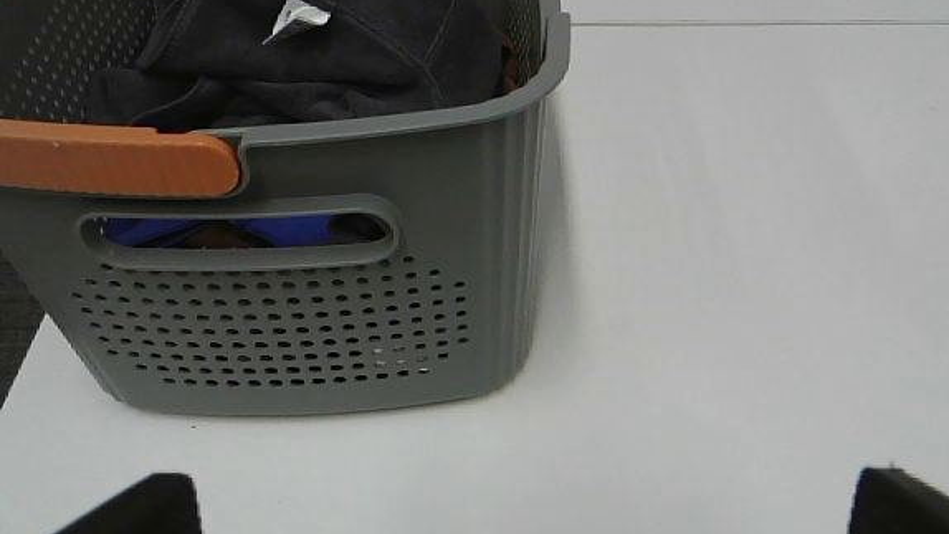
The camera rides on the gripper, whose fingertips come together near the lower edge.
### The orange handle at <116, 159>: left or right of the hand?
left

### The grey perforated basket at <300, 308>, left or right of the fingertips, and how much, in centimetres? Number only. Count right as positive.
-9.7

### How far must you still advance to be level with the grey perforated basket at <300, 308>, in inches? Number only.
9.4

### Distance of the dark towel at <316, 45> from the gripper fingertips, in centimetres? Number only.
40.1

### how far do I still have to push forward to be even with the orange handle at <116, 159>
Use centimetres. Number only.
18.2

